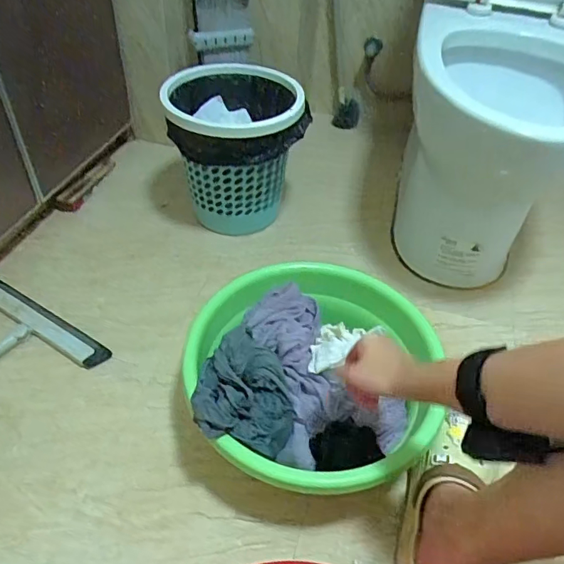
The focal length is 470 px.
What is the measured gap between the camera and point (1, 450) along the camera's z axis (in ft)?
2.19

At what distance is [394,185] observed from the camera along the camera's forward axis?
1.12m

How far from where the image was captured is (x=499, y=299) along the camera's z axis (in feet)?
2.96

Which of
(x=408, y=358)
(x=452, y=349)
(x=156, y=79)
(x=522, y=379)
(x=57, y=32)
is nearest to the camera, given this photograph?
(x=522, y=379)

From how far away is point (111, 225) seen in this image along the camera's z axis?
1.00m

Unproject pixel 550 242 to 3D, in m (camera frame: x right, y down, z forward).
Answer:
(0.582, -0.085, 1.028)

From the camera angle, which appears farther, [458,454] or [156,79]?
[156,79]

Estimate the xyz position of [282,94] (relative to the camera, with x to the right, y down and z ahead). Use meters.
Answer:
(0.001, -0.386, 0.978)

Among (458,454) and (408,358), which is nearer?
(408,358)

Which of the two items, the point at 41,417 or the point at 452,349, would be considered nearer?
the point at 41,417

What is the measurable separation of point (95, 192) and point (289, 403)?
69.7 centimetres

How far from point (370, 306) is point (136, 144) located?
2.426 ft

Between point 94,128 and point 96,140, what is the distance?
2.7cm

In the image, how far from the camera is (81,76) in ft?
3.51

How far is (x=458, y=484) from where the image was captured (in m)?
0.58

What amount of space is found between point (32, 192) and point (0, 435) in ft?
1.58

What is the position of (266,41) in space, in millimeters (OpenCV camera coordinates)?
(-36, -545, 1074)

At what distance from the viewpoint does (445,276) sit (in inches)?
36.49

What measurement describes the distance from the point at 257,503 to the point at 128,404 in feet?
0.82

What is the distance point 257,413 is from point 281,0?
0.87m

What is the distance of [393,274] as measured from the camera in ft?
3.13

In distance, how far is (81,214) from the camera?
100.6cm

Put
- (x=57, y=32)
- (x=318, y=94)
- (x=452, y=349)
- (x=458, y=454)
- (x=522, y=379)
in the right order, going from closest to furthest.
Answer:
(x=522, y=379), (x=458, y=454), (x=452, y=349), (x=57, y=32), (x=318, y=94)
